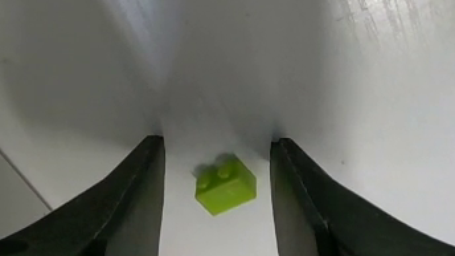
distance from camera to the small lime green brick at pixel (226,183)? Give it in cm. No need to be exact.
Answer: 15 centimeters from the camera.
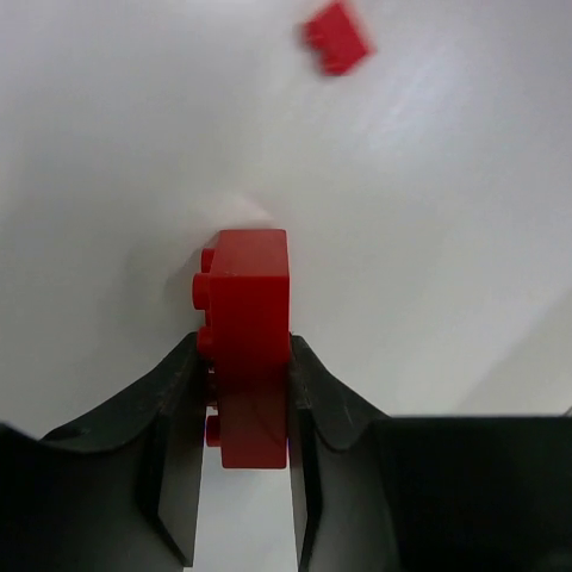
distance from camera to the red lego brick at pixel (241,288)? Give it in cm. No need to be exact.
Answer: 11 centimeters from the camera.
